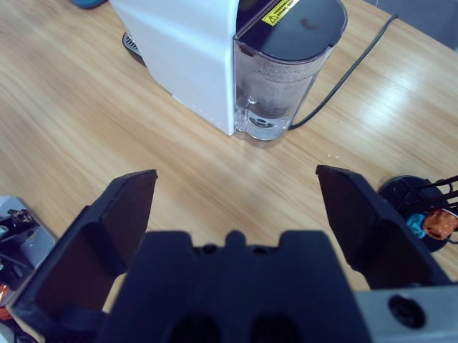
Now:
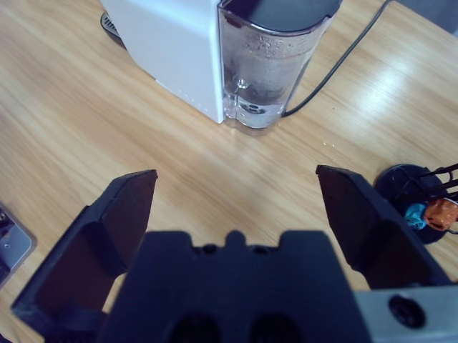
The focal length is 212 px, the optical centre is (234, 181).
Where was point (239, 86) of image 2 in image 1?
[249, 101]
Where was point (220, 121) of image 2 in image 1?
[230, 134]
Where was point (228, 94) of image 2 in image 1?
[239, 109]
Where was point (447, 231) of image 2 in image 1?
[447, 241]
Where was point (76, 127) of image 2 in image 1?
[99, 137]
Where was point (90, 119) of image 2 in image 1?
[111, 130]
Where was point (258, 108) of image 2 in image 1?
[266, 122]
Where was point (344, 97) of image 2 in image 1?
[348, 111]
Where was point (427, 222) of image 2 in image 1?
[426, 232]
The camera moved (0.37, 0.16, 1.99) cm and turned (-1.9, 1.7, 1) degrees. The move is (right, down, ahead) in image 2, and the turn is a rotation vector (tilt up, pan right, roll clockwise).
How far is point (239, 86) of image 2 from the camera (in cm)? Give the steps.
In image 1: (249, 101)
Lens distortion: small
With the camera's turn undone = (249, 101) rotated by (1.9, -1.7, -1) degrees = (241, 93)
Parallax in y = 93 − 86 = 7 px, too small to triangulate
Depth ≈ 22.3 cm
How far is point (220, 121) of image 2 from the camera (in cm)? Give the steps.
In image 1: (230, 134)
Lens distortion: small
With the camera's turn undone = (230, 134) rotated by (1.9, -1.7, -1) degrees = (223, 127)
Parallax in y = 127 − 121 = 6 px, too small to triangulate
Depth ≈ 30.6 cm
